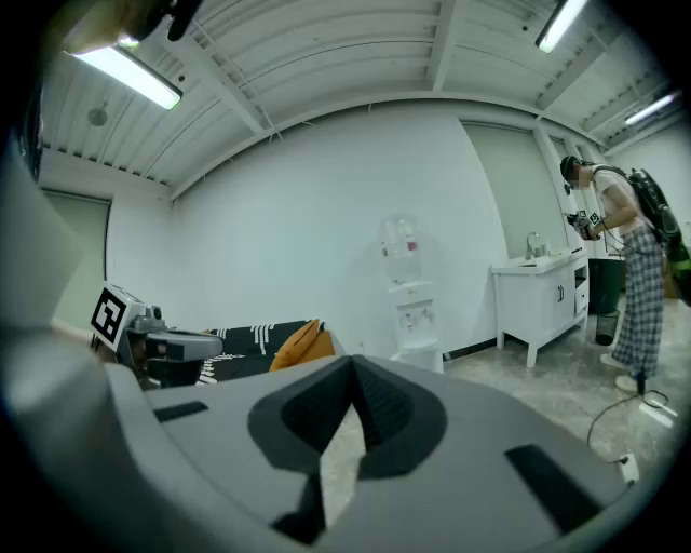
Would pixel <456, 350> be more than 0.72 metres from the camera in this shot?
yes

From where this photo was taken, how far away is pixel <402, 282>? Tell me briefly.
About 1.09 metres from the camera.

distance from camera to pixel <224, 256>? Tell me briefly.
The camera is 1.65 metres from pixel <224, 256>.

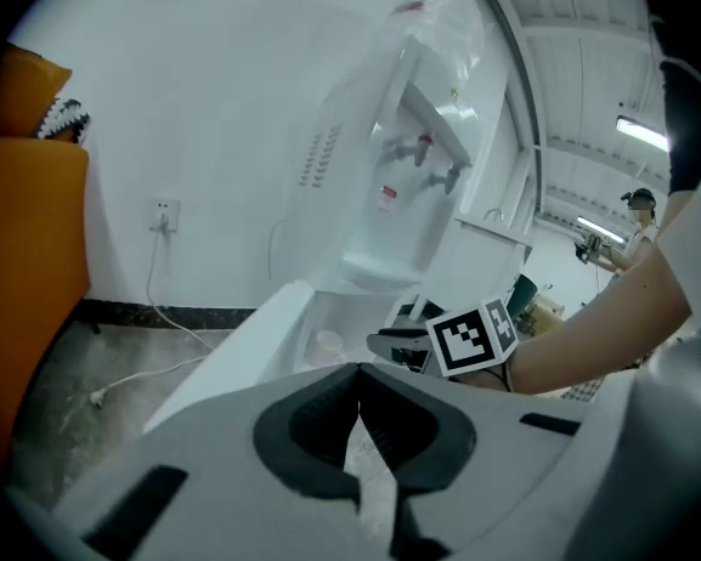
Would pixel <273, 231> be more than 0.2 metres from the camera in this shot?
yes

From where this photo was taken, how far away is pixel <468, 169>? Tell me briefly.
About 0.34 metres from the camera.

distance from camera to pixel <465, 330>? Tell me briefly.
The camera is 0.16 metres from pixel <465, 330>.

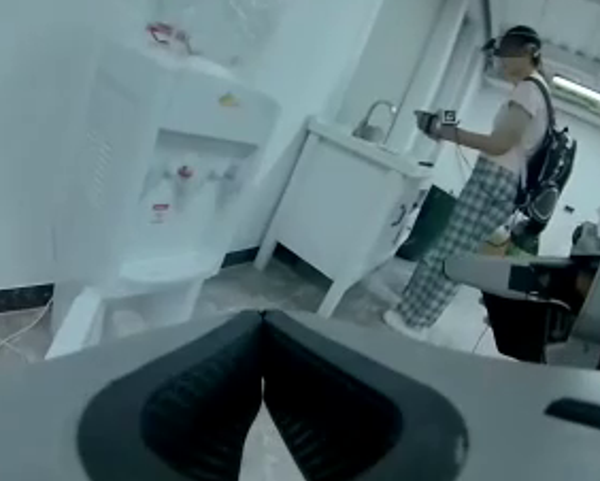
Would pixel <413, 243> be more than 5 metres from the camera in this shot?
no

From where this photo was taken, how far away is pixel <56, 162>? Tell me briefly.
About 0.64 metres from the camera.

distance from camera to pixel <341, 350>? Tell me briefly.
The camera is 0.09 metres from pixel <341, 350>.

